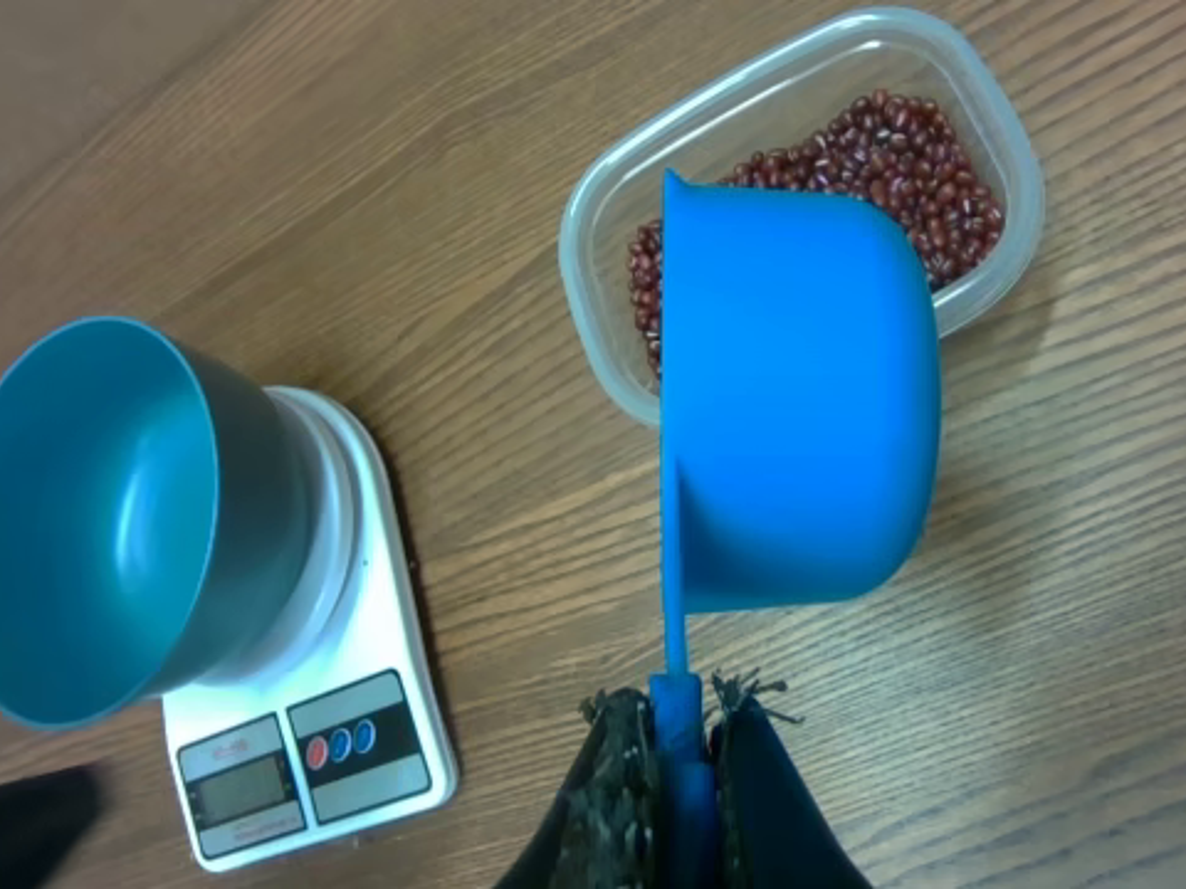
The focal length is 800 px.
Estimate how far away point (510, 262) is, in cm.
39.4
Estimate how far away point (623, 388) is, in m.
0.28
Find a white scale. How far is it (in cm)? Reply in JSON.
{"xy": [305, 732], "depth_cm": 36.8}
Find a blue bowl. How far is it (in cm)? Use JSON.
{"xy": [129, 522], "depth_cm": 39.3}
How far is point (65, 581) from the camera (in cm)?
37.6
